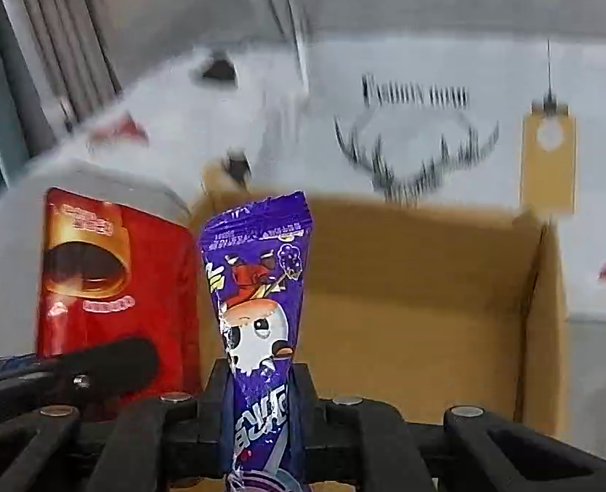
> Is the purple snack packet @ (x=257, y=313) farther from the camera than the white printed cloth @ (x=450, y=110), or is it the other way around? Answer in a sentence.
Given the purple snack packet @ (x=257, y=313) and the white printed cloth @ (x=450, y=110), the farther one from the lens is the white printed cloth.
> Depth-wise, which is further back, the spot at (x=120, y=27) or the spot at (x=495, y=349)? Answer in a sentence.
Between the spot at (x=120, y=27) and the spot at (x=495, y=349), the object deeper in the scene is the spot at (x=120, y=27).
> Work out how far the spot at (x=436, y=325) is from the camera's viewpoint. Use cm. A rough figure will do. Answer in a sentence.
The depth of the spot at (x=436, y=325) is 43 cm.
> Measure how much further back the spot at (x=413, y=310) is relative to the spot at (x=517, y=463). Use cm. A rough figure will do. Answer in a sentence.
From the viewpoint, the spot at (x=413, y=310) is farther than the spot at (x=517, y=463) by approximately 37 cm.
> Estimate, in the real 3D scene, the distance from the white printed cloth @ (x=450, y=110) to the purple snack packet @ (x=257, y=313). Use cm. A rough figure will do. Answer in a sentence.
Taking depth into account, the white printed cloth @ (x=450, y=110) and the purple snack packet @ (x=257, y=313) are 49 cm apart.
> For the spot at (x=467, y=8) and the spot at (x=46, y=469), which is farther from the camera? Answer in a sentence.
Of the spot at (x=467, y=8) and the spot at (x=46, y=469), the more remote from the camera is the spot at (x=467, y=8).
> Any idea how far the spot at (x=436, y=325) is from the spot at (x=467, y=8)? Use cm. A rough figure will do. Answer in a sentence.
In the real scene, the spot at (x=436, y=325) and the spot at (x=467, y=8) are separated by 35 cm, point to point.
